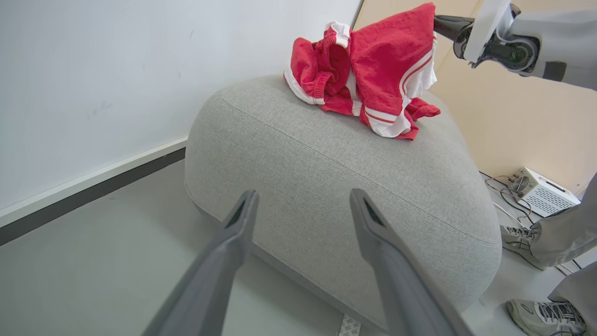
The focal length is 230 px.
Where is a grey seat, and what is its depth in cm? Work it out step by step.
Location: (419, 186)
Edge pixels: (216, 92), (495, 273)
Size in pixels = √((495 − 216)² + (273 − 92)²) = 333 px
Physical size ≈ 51.2 cm
Distance = focal length × physical size / size in pixels = 230 × 51.2 / 333 = 35.4 cm
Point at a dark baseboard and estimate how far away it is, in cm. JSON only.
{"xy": [93, 191], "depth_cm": 49.5}
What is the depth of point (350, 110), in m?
0.390
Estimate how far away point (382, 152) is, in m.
0.351
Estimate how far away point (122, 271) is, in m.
0.417
